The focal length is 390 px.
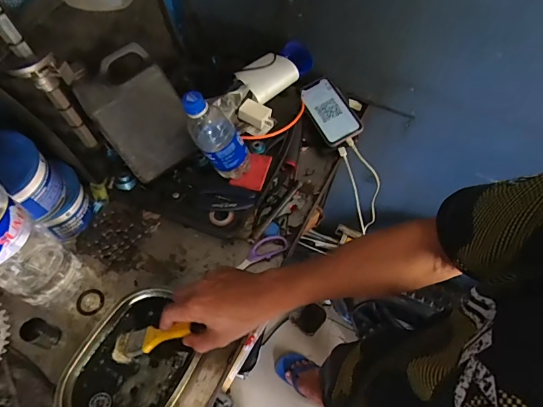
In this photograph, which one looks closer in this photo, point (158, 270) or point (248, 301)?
point (248, 301)

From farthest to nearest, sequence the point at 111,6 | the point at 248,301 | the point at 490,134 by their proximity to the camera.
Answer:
the point at 490,134 > the point at 248,301 > the point at 111,6

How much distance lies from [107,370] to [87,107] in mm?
385

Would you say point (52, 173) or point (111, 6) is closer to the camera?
point (111, 6)

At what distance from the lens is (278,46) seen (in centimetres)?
84.3

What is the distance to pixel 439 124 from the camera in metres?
0.770

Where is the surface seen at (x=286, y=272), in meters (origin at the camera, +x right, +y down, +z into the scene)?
(0.018, 0.083, 0.467)

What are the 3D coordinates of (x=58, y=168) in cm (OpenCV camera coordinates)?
(-32.2, -5.4, 59.3)

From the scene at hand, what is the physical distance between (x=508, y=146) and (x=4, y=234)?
32.79 inches

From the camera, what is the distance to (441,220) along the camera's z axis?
0.429 meters

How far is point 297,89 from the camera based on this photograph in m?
0.789

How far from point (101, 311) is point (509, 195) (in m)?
0.572

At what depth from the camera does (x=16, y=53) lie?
478mm

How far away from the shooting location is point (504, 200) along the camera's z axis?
1.096 feet

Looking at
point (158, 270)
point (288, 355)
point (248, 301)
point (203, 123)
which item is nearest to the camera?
point (248, 301)

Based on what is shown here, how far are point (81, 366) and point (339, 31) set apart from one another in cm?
71.1

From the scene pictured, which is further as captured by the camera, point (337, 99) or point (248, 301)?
point (337, 99)

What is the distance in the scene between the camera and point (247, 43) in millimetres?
845

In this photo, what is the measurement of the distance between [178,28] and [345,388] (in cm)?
77.3

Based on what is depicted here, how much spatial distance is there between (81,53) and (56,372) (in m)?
0.475

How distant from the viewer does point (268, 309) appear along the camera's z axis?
0.453 m

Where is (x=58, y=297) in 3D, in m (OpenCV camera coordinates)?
(-0.320, 0.141, 0.588)

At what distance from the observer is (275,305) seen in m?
0.453
